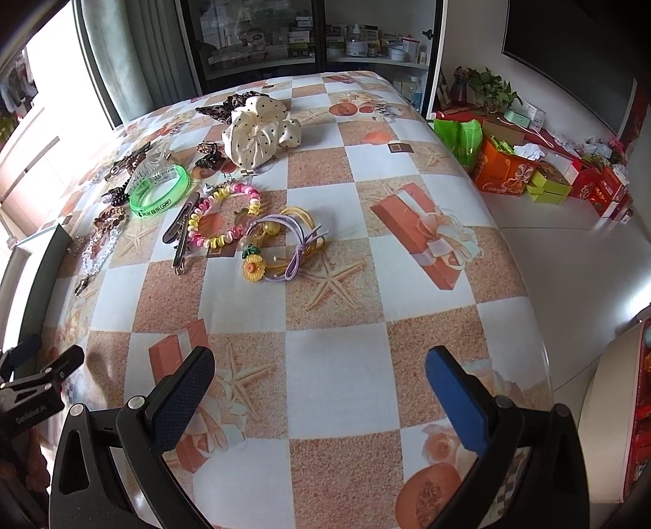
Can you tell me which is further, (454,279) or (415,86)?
(415,86)

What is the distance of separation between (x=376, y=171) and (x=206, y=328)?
200mm

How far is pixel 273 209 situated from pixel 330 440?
17.7 centimetres

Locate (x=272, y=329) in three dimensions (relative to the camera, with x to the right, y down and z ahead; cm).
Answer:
(-2.9, 3.2, 15.2)

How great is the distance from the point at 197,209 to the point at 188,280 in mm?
68

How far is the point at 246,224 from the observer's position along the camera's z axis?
184 millimetres

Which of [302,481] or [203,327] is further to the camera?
[203,327]

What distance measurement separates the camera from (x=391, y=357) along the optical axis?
0.14 metres

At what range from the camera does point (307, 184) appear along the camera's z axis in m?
0.22

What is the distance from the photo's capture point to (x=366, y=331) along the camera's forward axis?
0.15m

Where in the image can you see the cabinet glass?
[259, 36]

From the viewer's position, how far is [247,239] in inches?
6.95

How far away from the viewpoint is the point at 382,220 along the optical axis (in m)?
0.19

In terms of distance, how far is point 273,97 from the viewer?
0.36 m

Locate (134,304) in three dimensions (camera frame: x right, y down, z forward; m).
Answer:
(-0.153, 0.022, 0.166)

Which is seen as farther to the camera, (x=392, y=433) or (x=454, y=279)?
(x=454, y=279)

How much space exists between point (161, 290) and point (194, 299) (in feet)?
0.12

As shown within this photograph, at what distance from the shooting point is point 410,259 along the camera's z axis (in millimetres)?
167
